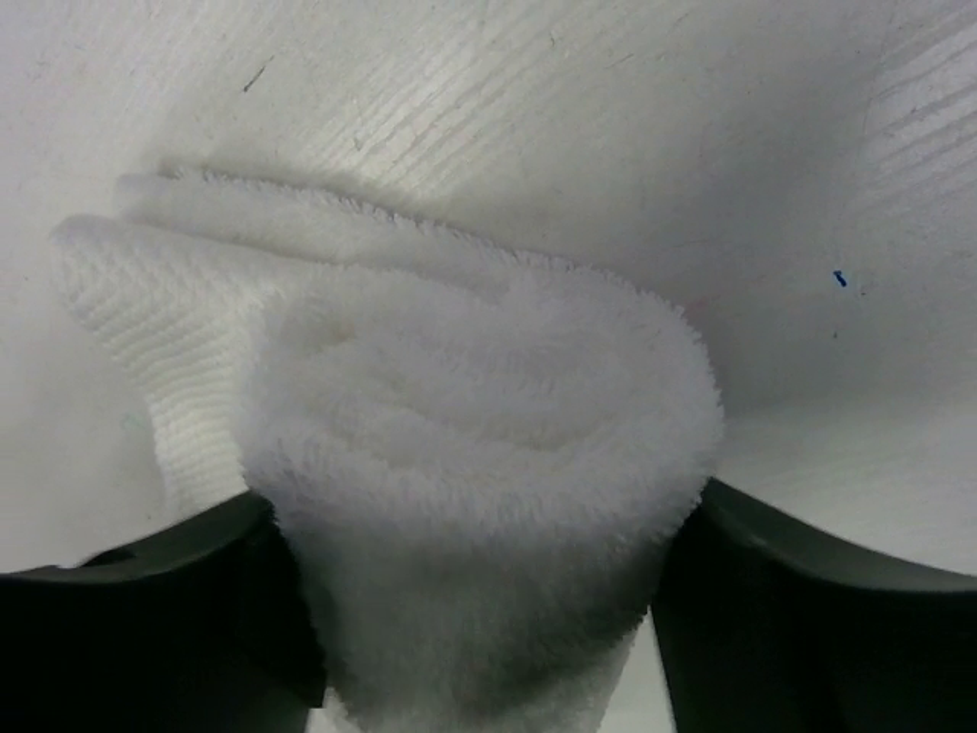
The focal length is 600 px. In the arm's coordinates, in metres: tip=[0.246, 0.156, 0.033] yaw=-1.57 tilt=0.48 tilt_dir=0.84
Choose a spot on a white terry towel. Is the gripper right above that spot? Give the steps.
White terry towel: pixel (477, 426)
Going straight down, the gripper lands at: (495, 448)
Error right in the picture ≈ 0.007 m (measured parallel to the ground, though from here the point appears left of the landing spot)
Error up in the picture ≈ 0.027 m
Picture right, in the arm's axes = (cos(yaw), sin(yaw)) = (cos(-1.57), sin(-1.57)) = (0.001, -1.000)
Picture up, in the arm's axes = (-sin(yaw), cos(yaw)) = (1.000, 0.001)
Move = error right × picture right + error up × picture up = 0.007 × (0.001, -1.000) + 0.027 × (1.000, 0.001) = (0.027, -0.007) m
New position = tip + move = (0.246, 0.156) + (0.027, -0.007) = (0.273, 0.149) m
Distance to move = √(0.027² + (-0.007)²) = 0.028 m
Lined up (within 0.02 m)? 0.028 ≥ 0.02, so no
